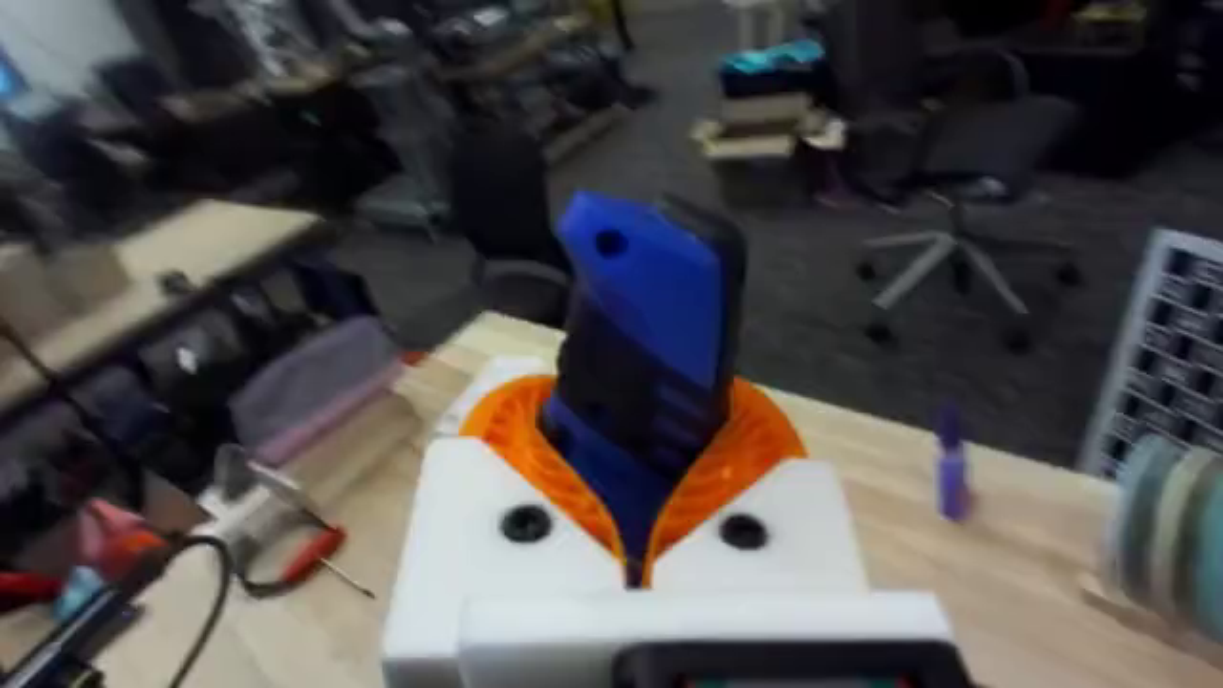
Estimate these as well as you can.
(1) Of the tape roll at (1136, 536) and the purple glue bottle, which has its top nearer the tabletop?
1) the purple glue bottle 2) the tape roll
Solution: 1)
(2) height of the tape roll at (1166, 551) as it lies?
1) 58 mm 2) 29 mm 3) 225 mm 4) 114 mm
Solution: 4)
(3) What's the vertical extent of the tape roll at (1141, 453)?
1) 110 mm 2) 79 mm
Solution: 1)
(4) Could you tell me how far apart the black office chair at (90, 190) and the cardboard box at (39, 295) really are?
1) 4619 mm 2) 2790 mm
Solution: 2)
